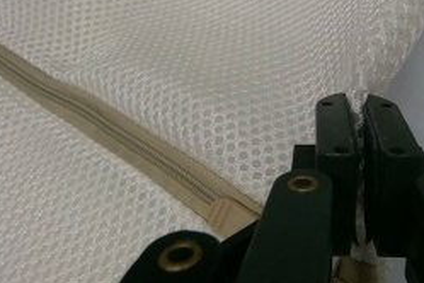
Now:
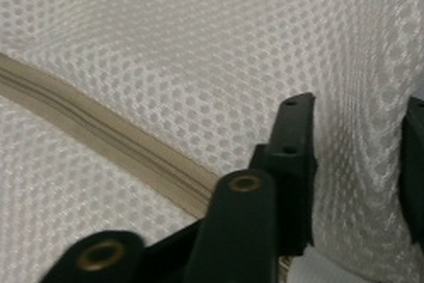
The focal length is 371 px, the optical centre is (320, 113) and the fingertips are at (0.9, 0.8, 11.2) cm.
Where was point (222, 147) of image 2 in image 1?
[229, 152]
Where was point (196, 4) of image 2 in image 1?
[207, 38]
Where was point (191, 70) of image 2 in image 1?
[202, 84]
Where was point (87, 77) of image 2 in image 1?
[117, 93]
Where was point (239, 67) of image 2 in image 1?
[243, 82]
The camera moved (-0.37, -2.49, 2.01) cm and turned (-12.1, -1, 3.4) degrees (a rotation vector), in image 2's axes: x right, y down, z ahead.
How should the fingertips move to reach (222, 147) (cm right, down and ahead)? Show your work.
In image 1: (229, 152)
Lens distortion: small
Corrected for the turn = (229, 152) rotated by (12.1, 1, -3.4) degrees = (236, 79)
Disparity in y = 79 − 147 = -68 px
Pixels from centre = 79 − 113 = -34 px
Depth = (focal length × move down − pixels from centre × move ahead) / disparity = (371 × (-2.49) − (-34) × 2.01) / (-68) = (-923.79 − (-68.34)) / (-68) = -855.45 / (-68) = 12.6 cm
Right of the camera = (x − centre x) × depth / focal length = (222 − 320) × 12.6 / 371 = -3.3 cm
Down from the camera = (y − centre y) × depth / focal length = (147 − 113) × 12.6 / 371 = 1.2 cm
From the fingertips = (right, down, depth) − fingertips = (-3.3, 1.2, 12.6) − (0.9, 0.8, 11.2) = (-4.2, 0.4, 1.4) cm
Between the fingers? maybe
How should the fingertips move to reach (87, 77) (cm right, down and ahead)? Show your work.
In image 1: (117, 93)
Lens distortion: small
Corrected for the turn = (117, 93) rotated by (12.1, 1, -3.4) degrees = (116, 25)
Disparity in y = 25 − 77 = -52 px
Pixels from centre = 25 − 113 = -88 px
Depth = (focal length × move down − pixels from centre × move ahead) / disparity = (371 × (-2.49) − (-88) × 2.01) / (-52) = (-923.79 − (-176.88)) / (-52) = -746.91 / (-52) = 14.4 cm
Right of the camera = (x − centre x) × depth / focal length = (87 − 320) × 14.4 / 371 = -9.0 cm
Down from the camera = (y − centre y) × depth / focal length = (77 − 113) × 14.4 / 371 = -1.4 cm
From the fingertips = (right, down, depth) − fingertips = (-9.0, -1.4, 14.4) − (0.9, 0.8, 11.2) = (-9.9, -2.2, 3.2) cm
Between the fingers? no
